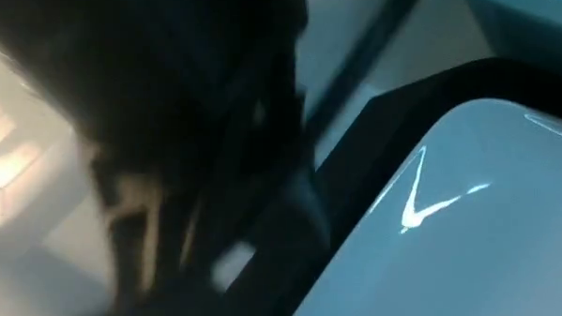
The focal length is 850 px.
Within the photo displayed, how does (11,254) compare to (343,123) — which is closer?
(11,254)

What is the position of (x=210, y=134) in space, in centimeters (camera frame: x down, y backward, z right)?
(-0.6, -22.6, -1.8)

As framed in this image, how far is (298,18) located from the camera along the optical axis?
0.250m

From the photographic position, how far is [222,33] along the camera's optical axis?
0.742ft

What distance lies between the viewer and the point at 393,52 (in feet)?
1.706

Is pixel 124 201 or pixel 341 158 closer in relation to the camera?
pixel 124 201

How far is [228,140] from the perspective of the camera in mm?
230

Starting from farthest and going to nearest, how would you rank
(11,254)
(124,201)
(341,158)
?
(341,158) → (11,254) → (124,201)

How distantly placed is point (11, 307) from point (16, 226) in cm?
15.6

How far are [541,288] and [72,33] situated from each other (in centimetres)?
27.8

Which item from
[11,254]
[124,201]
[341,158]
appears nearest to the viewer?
[124,201]

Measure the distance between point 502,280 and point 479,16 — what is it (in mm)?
146

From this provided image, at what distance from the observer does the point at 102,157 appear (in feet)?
0.732

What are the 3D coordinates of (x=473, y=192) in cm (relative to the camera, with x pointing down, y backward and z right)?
(1.8, -44.5, 10.2)

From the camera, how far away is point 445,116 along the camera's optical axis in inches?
18.24

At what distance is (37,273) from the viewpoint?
0.504 metres

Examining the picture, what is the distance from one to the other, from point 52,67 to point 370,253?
0.252m

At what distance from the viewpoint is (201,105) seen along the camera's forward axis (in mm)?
225

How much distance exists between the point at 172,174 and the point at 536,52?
0.300 meters

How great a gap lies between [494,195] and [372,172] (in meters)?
0.067

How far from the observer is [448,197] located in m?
0.447

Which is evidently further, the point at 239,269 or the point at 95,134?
the point at 239,269

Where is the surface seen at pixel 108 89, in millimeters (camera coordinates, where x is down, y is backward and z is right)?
(-17, -225, -44)
